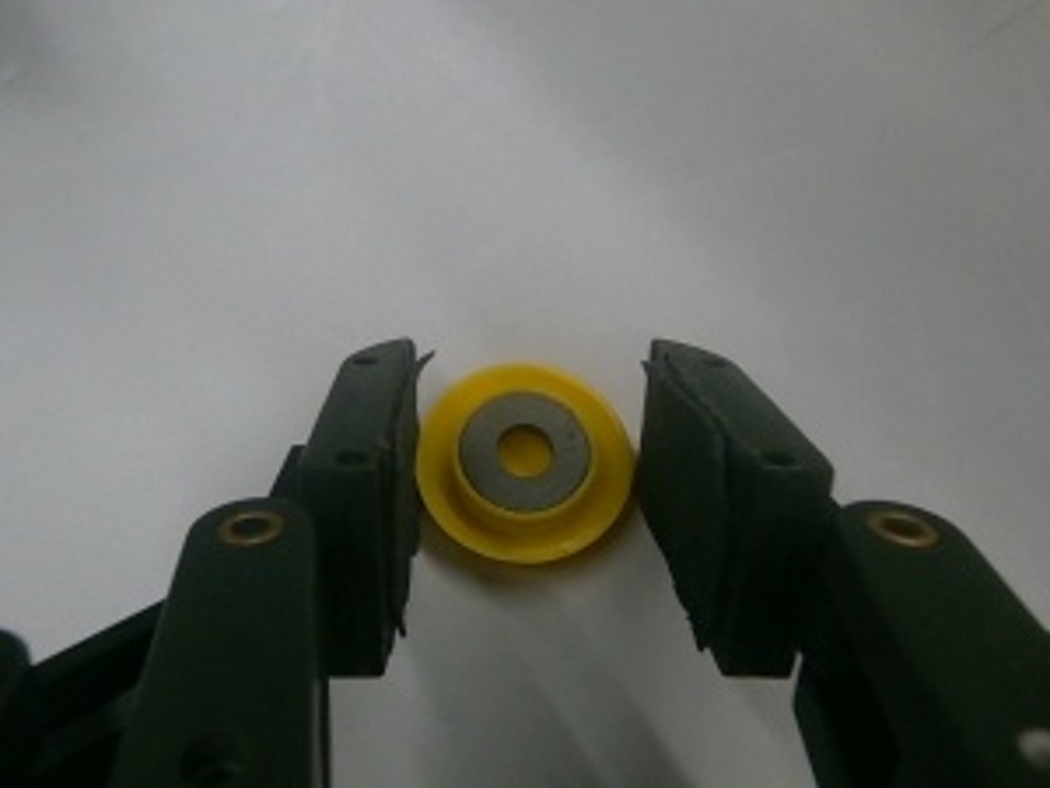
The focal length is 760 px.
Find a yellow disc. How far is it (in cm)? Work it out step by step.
Position in the image: (537, 537)
Opposite edges: (525, 365), (525, 562)
Span in pixels = 562 - 365 = 197 px
Actual span ≈ 2.4 cm
Distance from the camera = focal length * actual span / span in pixels = 760 * 2.4 / 197 = 9.3 cm
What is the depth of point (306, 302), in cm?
12.4
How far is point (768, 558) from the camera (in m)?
0.069
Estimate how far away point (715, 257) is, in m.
0.128
